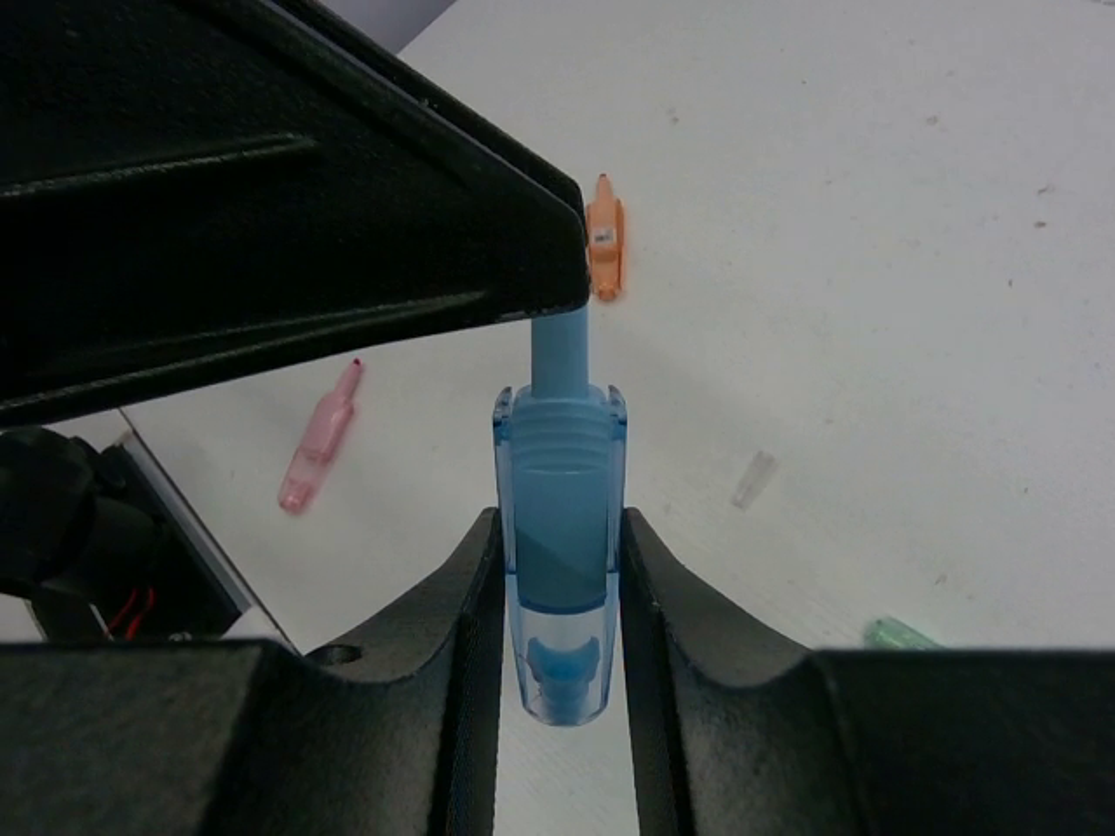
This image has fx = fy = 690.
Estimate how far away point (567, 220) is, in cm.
8.4
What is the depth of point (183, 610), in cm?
43.5
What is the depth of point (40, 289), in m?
0.080
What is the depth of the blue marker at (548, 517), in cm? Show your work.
Actual size ≈ 2.3 cm
Edges: (502, 517), (619, 517)
Size in pixels = 619 − 502 = 117 px
Distance from the camera = focal length × actual size ÷ size in pixels = 690 × 2.3 ÷ 117 = 13.6 cm
